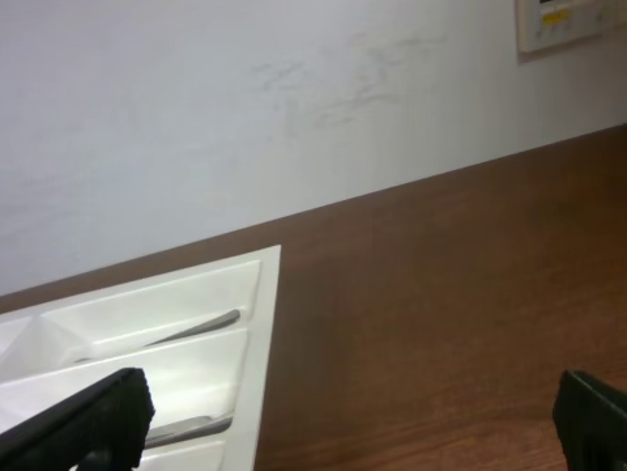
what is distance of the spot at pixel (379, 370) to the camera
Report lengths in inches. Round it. about 13 in
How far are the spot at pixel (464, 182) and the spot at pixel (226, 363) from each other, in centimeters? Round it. about 40 cm
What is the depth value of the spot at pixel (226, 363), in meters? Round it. about 0.35 m
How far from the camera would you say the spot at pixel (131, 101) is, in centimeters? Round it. about 55 cm
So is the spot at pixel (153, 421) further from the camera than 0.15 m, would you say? yes
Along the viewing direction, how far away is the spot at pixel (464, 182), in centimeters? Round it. about 57 cm
